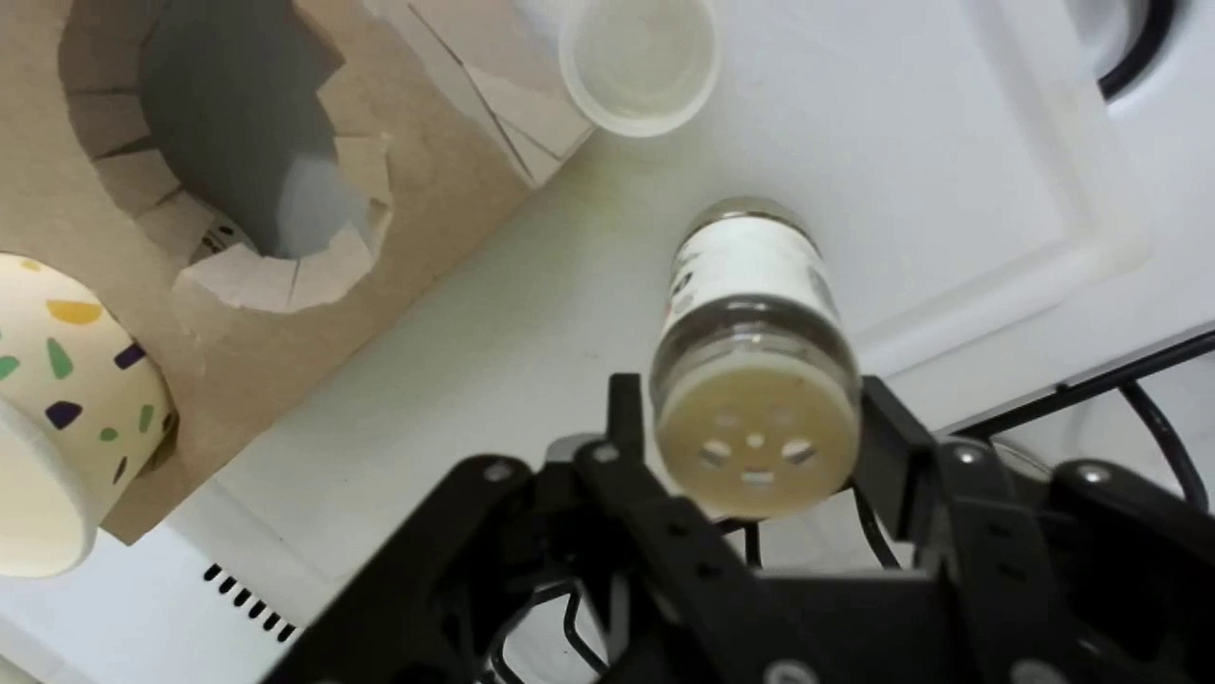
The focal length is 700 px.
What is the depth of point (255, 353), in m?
0.20
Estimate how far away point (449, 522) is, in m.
0.10
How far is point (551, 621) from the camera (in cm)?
45.2
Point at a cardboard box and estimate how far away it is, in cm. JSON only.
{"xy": [417, 247], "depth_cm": 17.3}
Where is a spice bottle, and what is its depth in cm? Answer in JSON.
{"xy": [756, 356], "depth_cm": 14.1}
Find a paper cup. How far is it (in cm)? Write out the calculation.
Position in the image: (90, 379)
Opposite edges: (87, 289), (87, 555)
Span in the image = 555 - 289 = 266 px
Real span ≈ 7.3 cm
Distance from the camera = focal length · real span / span in the image = 700 · 7.3 / 266 = 19.2 cm
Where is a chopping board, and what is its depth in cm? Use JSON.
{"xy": [532, 323], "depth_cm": 26.4}
